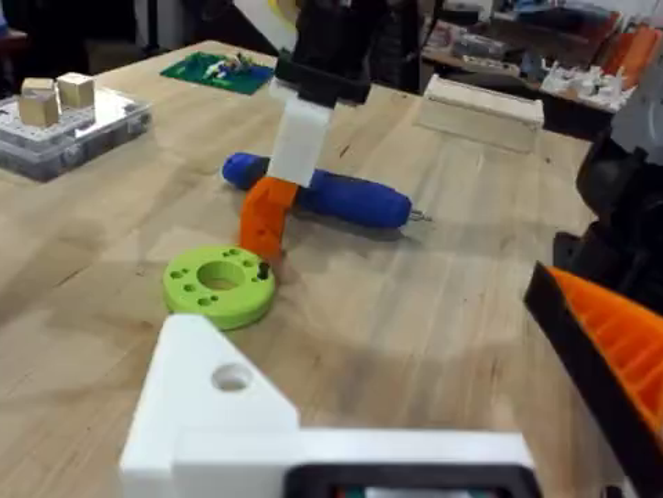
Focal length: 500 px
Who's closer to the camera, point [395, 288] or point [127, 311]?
point [127, 311]
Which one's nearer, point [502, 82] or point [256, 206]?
point [256, 206]
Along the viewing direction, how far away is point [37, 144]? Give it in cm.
48.7
